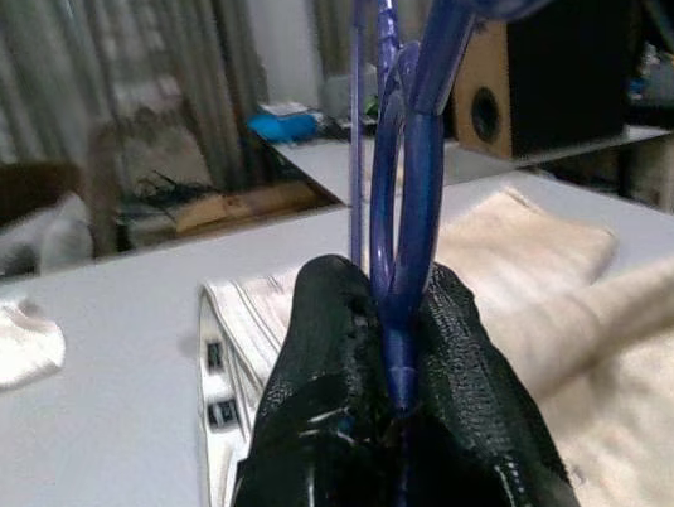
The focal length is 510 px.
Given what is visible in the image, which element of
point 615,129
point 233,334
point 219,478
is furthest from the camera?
point 615,129

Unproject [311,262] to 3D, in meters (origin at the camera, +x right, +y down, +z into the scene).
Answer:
(-0.004, 0.002, 0.090)

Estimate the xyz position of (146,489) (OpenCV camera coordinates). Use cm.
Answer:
(-12.7, 15.7, 34.3)

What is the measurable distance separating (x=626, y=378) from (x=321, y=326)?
1.047 feet

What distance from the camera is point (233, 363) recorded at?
0.450 meters

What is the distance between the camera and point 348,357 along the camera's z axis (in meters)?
0.065

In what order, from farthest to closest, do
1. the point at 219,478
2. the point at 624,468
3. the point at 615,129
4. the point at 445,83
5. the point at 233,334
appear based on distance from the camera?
the point at 615,129, the point at 233,334, the point at 219,478, the point at 624,468, the point at 445,83

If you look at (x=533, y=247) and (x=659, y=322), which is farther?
(x=533, y=247)

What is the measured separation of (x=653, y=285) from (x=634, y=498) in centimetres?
16.4

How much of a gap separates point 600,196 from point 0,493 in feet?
2.461

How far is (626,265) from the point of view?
19.97 inches

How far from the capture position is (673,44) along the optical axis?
105.7cm

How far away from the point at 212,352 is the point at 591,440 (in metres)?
0.319

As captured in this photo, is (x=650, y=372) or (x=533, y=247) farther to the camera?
(x=533, y=247)

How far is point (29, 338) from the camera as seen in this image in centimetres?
51.8

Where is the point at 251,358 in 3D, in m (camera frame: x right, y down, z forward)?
(-0.071, 0.087, 0.423)

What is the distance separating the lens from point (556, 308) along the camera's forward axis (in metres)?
0.348

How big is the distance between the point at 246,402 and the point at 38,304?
391 mm

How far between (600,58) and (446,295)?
101.5cm

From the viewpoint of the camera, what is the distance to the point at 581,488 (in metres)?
0.272

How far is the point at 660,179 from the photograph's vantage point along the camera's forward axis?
104.0cm

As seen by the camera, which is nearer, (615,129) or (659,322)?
(659,322)

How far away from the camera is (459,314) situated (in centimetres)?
7.4
